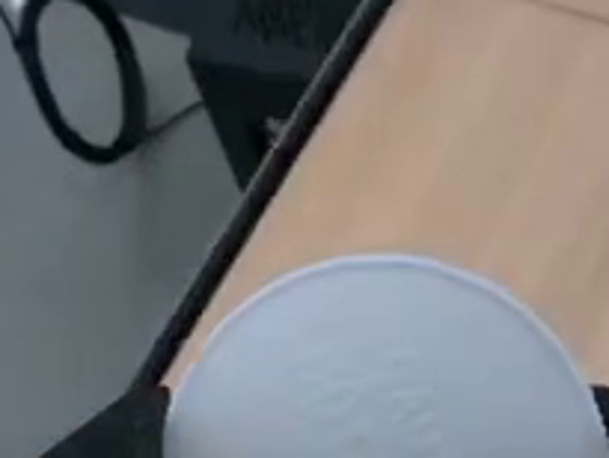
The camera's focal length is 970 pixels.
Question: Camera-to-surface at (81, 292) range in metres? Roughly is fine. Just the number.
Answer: 1.4

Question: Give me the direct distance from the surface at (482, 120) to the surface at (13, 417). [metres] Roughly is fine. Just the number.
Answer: 1.1

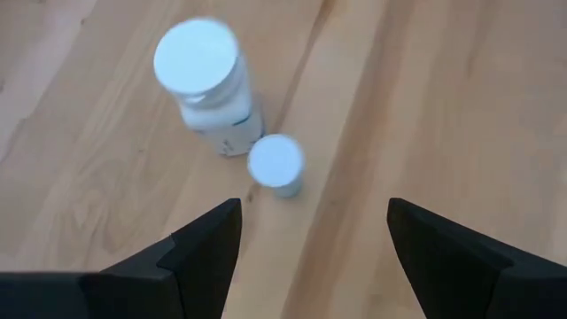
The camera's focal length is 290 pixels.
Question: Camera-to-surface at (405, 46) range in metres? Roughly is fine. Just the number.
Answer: 0.2

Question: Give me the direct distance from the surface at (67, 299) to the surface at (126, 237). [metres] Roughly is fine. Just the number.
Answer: 0.2

